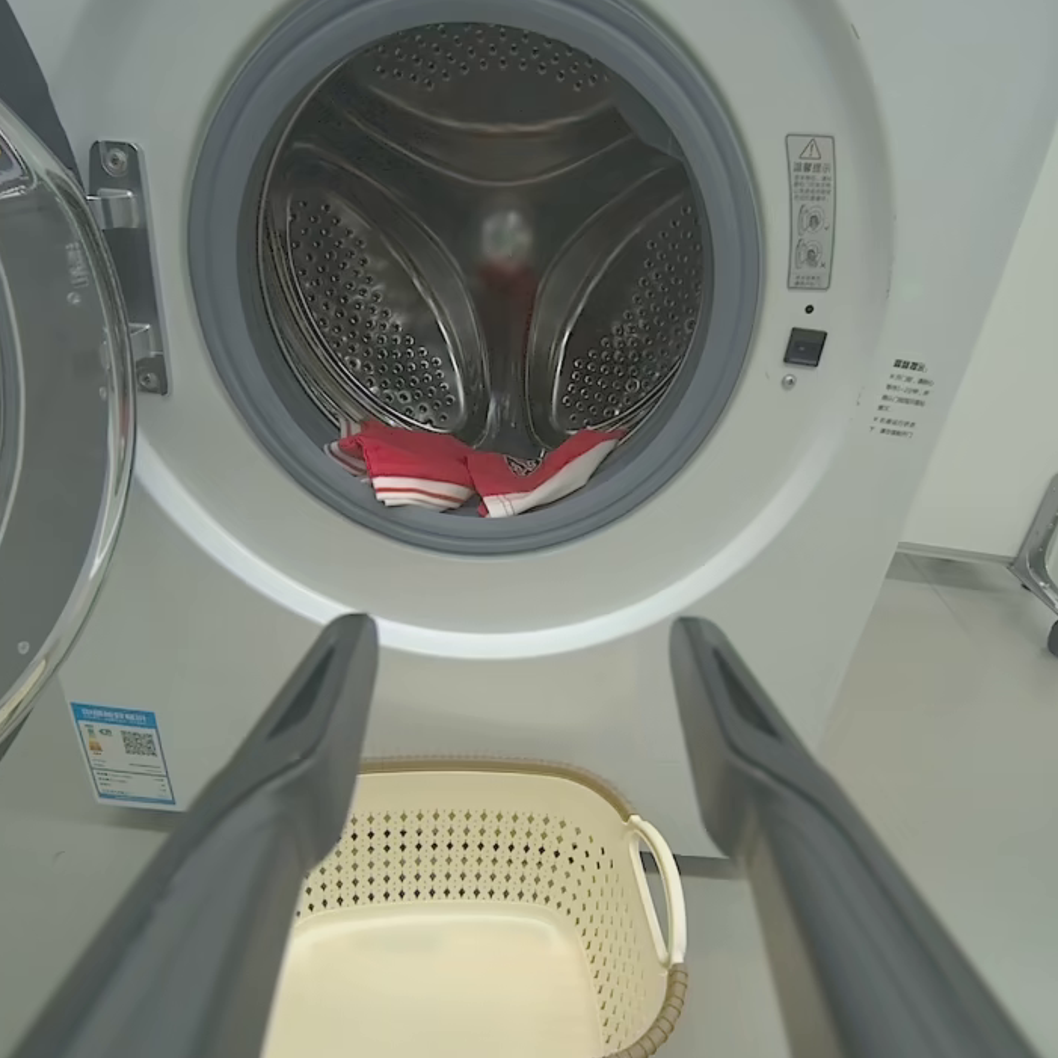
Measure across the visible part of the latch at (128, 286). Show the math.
True size ~ 13.6 cm
Edges: (109, 141), (143, 391)
Size in pixels = sqrt((143 - 109)**2 + (391 - 141)**2) = 252 px
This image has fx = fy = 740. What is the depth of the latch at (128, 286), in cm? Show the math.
Distance = focal length * true size / size in pixels = 740 * 13.6 / 252 = 39.9 cm
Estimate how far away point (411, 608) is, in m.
0.524
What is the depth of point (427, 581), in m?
0.515
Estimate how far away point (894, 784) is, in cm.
79.8
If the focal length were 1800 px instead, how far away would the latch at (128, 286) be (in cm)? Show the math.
Distance = focal length * true size / size in pixels = 1800 * 13.6 / 252 = 97.1 cm
